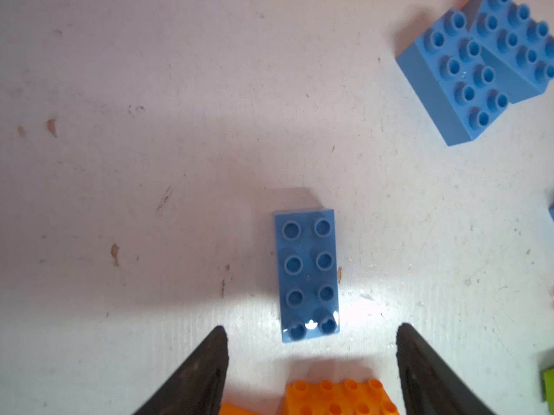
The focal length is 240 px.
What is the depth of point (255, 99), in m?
0.131
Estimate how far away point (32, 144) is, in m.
0.112
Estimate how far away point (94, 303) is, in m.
0.121
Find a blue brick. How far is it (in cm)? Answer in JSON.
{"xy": [450, 78], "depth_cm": 13.0}
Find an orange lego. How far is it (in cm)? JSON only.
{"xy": [326, 401], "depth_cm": 13.7}
